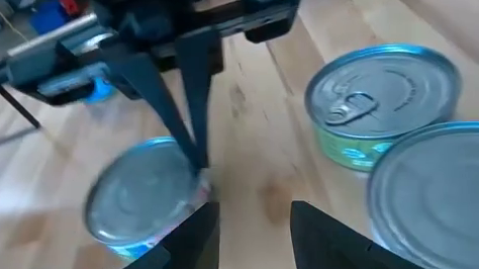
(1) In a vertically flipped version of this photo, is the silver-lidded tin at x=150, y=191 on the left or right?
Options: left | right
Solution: left
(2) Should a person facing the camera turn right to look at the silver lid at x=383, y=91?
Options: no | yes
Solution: no
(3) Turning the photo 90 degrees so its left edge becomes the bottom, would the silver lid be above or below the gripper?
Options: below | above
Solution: above
